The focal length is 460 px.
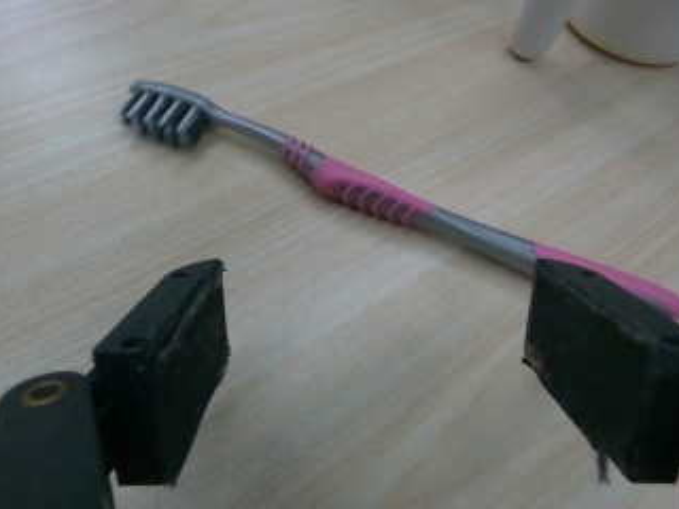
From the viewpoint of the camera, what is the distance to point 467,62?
0.191 metres

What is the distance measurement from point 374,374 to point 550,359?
4.7 centimetres

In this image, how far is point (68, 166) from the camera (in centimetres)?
14.3

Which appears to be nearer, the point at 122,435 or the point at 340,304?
the point at 122,435

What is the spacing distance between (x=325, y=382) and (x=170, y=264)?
0.180 feet

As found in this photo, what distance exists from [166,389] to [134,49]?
152 mm

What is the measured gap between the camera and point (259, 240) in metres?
0.138

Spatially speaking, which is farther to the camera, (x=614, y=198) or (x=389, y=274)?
(x=614, y=198)

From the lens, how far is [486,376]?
0.124 meters

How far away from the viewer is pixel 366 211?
146 mm

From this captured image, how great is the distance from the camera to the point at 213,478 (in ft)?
0.344

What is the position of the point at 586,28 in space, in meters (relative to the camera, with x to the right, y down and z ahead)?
(0.109, -0.100, 0.201)

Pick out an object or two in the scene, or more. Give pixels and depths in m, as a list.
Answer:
- toothbrush (391, 202): 0.142 m

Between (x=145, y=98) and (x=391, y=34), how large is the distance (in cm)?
10.4

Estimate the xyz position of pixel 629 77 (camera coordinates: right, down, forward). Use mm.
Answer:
(126, -77, 198)

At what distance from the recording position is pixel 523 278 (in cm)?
14.1

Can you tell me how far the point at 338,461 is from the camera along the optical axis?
0.110 metres

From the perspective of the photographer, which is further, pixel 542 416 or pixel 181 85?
pixel 181 85
